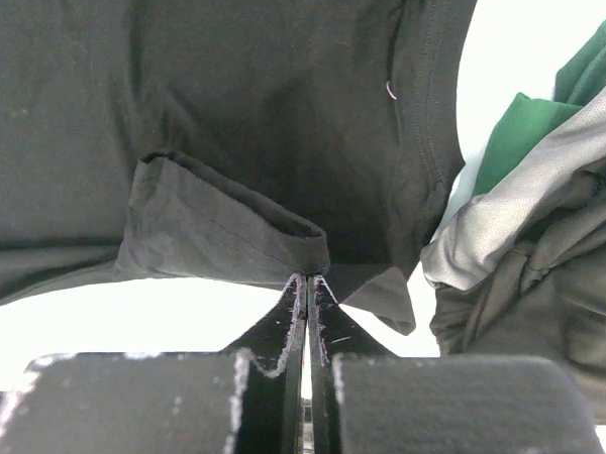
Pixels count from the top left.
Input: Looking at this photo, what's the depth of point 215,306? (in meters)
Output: 0.350 m
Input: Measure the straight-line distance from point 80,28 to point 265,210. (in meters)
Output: 0.171 m
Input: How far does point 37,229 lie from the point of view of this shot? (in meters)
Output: 0.324 m
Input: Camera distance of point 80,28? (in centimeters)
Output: 24.4 cm
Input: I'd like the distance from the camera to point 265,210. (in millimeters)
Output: 193 mm
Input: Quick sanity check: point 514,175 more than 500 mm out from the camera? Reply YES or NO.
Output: NO
